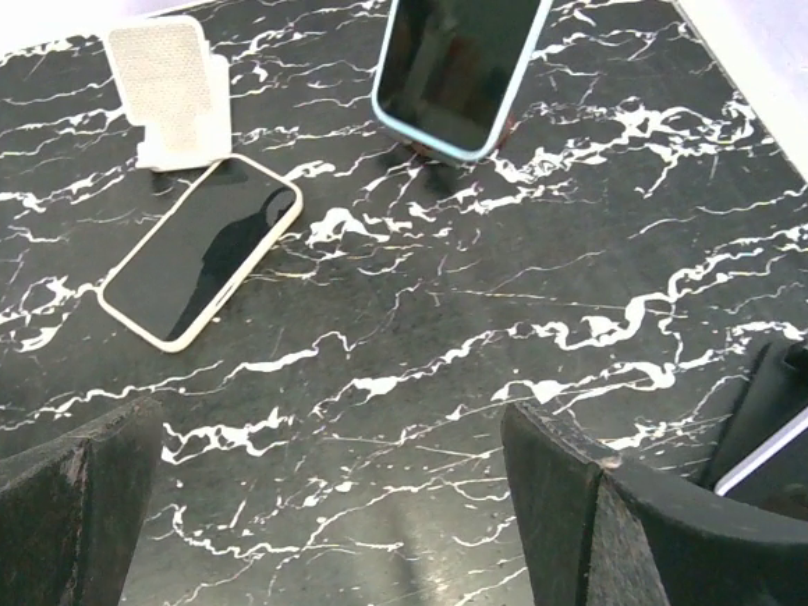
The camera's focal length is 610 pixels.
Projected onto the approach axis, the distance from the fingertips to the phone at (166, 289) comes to 21 cm.
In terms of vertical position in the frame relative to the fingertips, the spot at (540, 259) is further up.
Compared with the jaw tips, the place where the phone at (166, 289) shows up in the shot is higher.
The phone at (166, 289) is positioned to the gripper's left.
